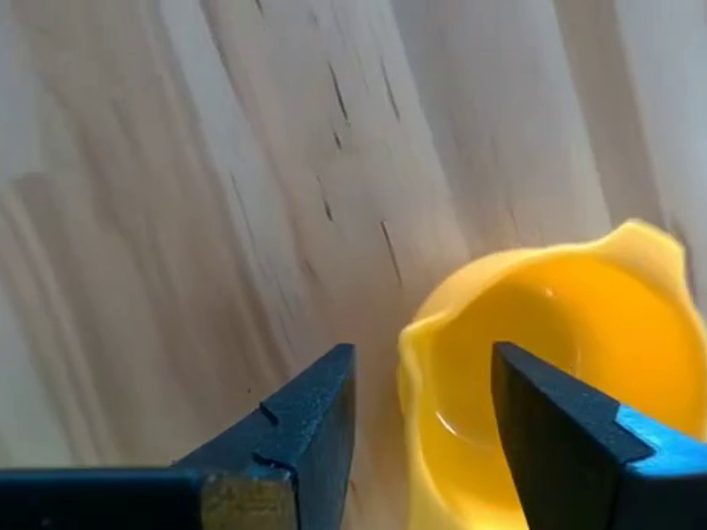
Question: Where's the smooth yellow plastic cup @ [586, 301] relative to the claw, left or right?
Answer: Right.

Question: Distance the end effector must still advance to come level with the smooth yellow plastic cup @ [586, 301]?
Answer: About 2.9 centimetres.

